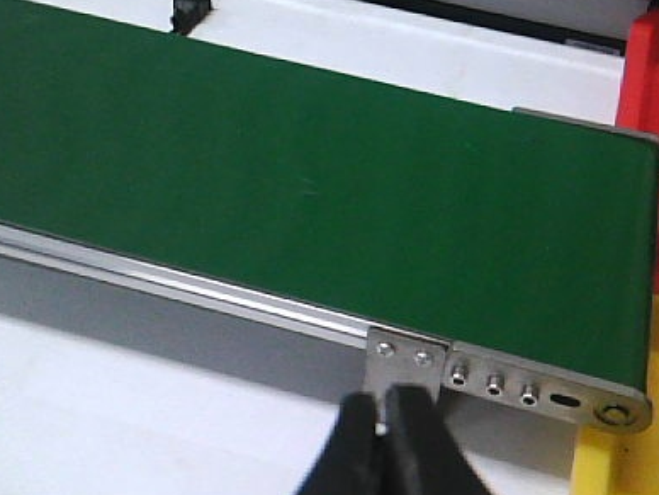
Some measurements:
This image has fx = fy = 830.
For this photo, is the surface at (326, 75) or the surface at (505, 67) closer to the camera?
the surface at (326, 75)
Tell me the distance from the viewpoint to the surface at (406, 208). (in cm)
37.4 centimeters
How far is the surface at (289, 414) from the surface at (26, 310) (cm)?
14.4 centimeters
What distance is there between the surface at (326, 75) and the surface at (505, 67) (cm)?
18.6 centimeters
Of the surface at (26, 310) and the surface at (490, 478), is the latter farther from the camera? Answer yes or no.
no
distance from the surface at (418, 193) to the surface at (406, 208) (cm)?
1.1 centimeters
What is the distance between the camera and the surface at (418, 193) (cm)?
38.1 centimeters
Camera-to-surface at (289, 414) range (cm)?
38.6 centimeters
